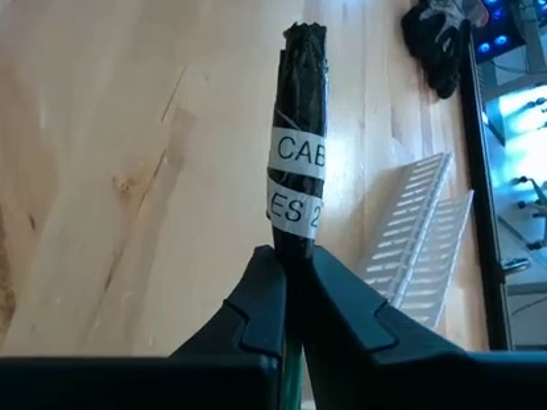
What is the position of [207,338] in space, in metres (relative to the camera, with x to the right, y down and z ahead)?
(-0.010, 0.019, 0.062)

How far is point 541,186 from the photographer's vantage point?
3.155 m

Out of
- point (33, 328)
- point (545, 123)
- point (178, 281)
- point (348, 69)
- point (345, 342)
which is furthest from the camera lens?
point (545, 123)

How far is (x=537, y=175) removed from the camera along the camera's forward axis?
130.43 inches

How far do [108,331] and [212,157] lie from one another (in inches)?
4.24

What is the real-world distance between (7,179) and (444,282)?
29.3 centimetres

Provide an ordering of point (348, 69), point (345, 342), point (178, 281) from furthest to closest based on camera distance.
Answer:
1. point (348, 69)
2. point (178, 281)
3. point (345, 342)

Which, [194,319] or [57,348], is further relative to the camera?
[194,319]

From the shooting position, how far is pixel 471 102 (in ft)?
1.938

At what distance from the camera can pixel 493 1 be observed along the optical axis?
2902mm

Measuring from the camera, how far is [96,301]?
0.576 ft

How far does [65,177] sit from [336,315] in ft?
0.495

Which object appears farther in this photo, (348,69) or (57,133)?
(348,69)

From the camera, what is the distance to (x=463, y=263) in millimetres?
472

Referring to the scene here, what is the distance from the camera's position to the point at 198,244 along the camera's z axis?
8.58 inches

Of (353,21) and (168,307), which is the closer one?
(168,307)

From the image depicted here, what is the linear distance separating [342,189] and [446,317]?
7.26 inches

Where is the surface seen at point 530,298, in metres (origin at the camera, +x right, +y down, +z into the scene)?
(1.464, 0.533, 2.464)

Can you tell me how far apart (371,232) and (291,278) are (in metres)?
0.265

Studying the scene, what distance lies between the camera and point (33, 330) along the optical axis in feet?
0.516

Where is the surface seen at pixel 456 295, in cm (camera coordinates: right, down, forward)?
(18.7, 9.3, 44.2)

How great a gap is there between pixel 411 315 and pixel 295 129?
0.256 metres

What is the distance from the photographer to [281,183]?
0.093 meters
